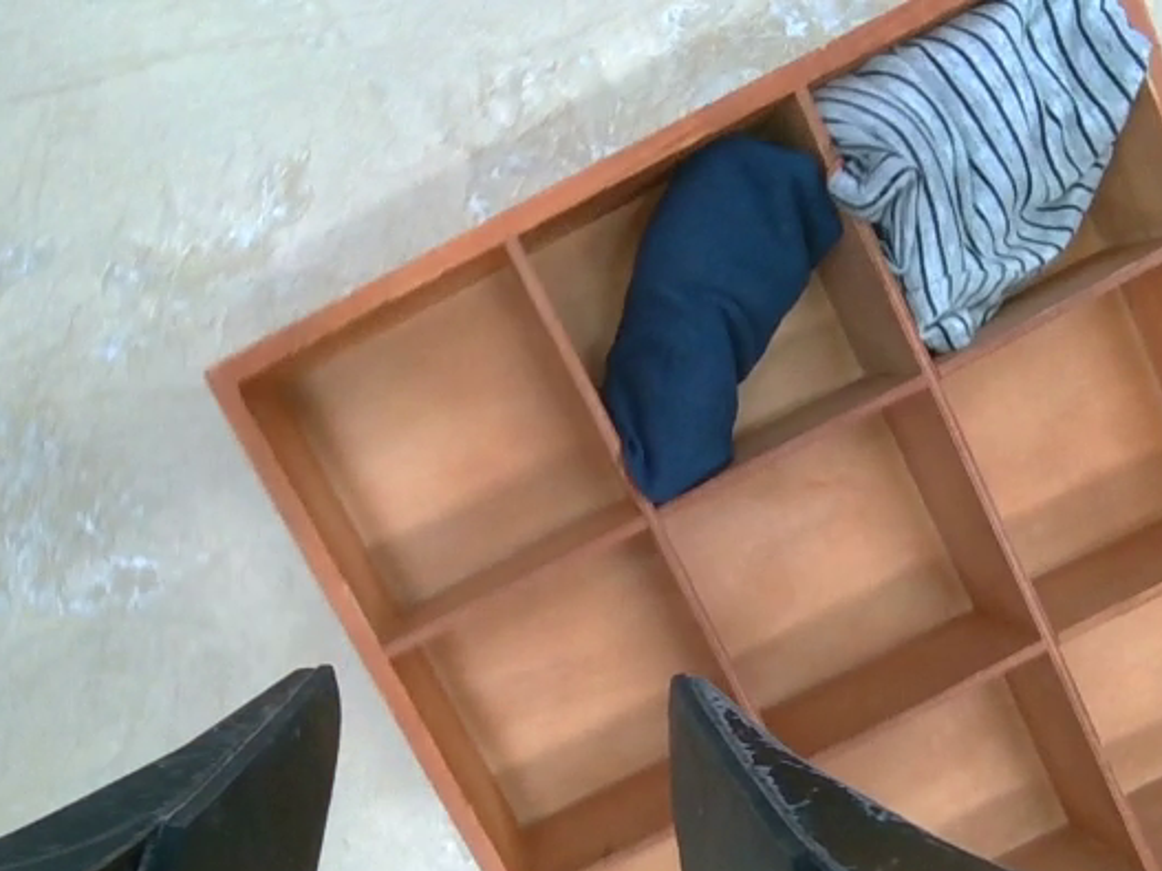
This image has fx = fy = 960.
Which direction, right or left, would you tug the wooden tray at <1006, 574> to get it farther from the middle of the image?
right

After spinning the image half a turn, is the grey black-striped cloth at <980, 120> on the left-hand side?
yes

